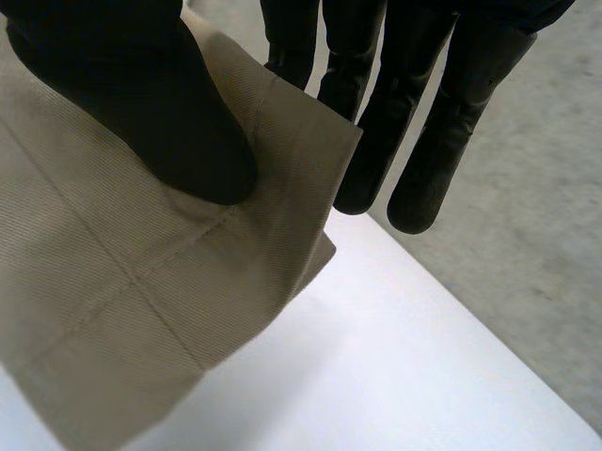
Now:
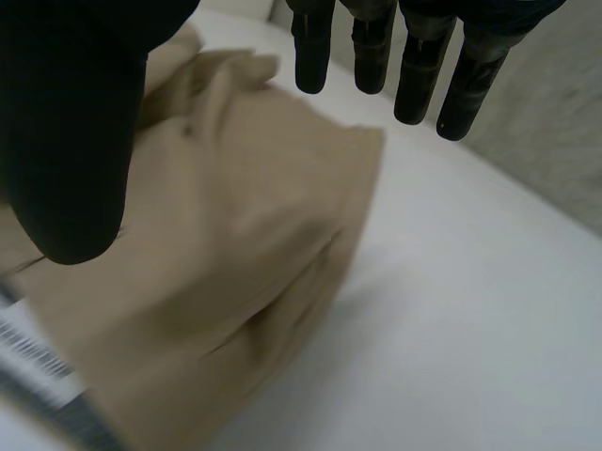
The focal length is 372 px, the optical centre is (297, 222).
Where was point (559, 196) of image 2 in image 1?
[402, 234]
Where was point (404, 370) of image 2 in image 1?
[199, 387]
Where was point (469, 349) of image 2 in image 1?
[265, 369]
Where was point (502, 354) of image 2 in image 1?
[294, 373]
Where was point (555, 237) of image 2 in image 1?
[388, 270]
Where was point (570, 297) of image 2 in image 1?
[377, 324]
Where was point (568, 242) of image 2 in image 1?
[398, 275]
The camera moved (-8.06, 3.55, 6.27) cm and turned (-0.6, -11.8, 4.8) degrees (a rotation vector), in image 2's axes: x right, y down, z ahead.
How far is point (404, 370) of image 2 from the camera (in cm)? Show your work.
Same point in image 1: (199, 387)
Lens distortion: small
Without the rotation = (199, 387) rotated by (0.6, 11.8, -4.8) degrees = (291, 382)
Shift in x = 291 − 404 = -113 px
Pixels from centre = 291 − 297 = -6 px
Depth = (focal length × move right − pixels from centre × move ahead) ÷ shift = (372 × (-8.06) − (-6) × 6.27) ÷ (-113) = (-2998.32 − (-37.62)) ÷ (-113) = -2960.7 ÷ (-113) = 26.2 cm
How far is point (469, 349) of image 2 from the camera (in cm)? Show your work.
Same point in image 1: (265, 369)
Lens distortion: small
Without the rotation = (265, 369) rotated by (0.6, 11.8, -4.8) degrees = (354, 364)
Shift in x = 354 − 469 = -115 px
Pixels from centre = 354 − 297 = 57 px
Depth = (focal length × move right − pixels from centre × move ahead) ÷ shift = (372 × (-8.06) − 57 × 6.27) ÷ (-115) = (-2998.32 − 357.39) ÷ (-115) = -3355.71 ÷ (-115) = 29.2 cm
